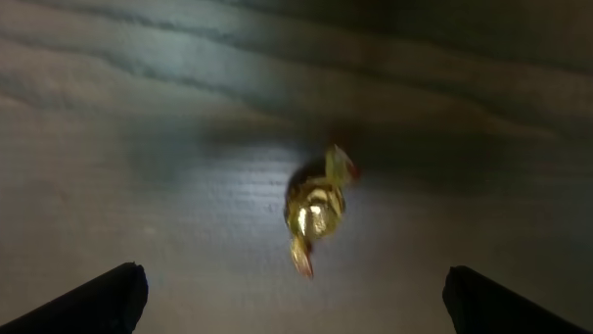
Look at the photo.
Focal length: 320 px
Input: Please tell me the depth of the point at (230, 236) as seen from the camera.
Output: Depth: 140 mm.
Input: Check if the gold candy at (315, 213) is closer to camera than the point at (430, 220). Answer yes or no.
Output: Yes.
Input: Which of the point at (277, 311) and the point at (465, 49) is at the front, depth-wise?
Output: Closer: the point at (465, 49)
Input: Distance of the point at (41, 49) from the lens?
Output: It's roughly 109 mm from the lens.
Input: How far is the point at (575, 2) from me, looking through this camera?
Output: Around 104 mm.
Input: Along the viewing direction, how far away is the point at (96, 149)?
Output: Somewhere near 124 mm.
